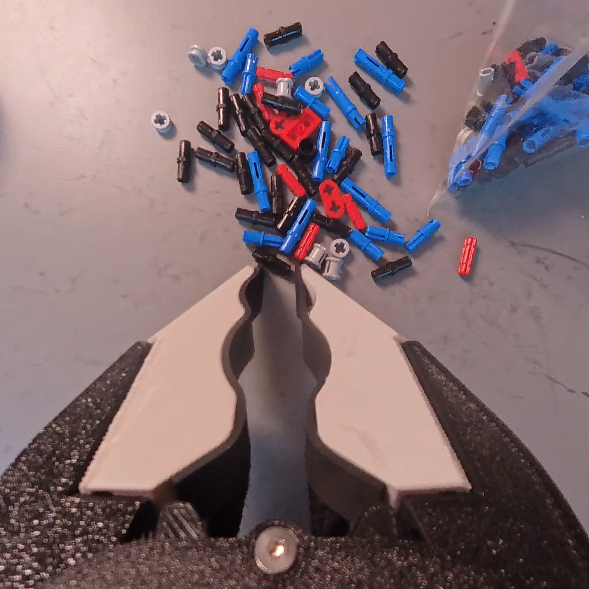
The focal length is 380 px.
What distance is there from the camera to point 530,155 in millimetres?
142

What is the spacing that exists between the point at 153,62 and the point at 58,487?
163 mm

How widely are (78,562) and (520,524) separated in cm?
6.6

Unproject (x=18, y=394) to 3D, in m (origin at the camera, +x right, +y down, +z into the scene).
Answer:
(-0.109, 0.040, 0.145)

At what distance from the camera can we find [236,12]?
0.17 metres

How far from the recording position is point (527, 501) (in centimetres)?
6.2

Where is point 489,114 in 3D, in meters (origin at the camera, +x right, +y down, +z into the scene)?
(0.070, -0.065, 0.143)

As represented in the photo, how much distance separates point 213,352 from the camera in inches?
3.61

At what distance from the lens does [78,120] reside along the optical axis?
15.7 centimetres

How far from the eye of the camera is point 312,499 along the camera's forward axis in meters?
0.15

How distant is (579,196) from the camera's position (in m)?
0.16

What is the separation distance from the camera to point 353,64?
16.5 cm

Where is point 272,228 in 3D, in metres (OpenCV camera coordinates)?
(-0.010, -0.026, 0.157)

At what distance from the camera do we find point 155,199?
156 millimetres
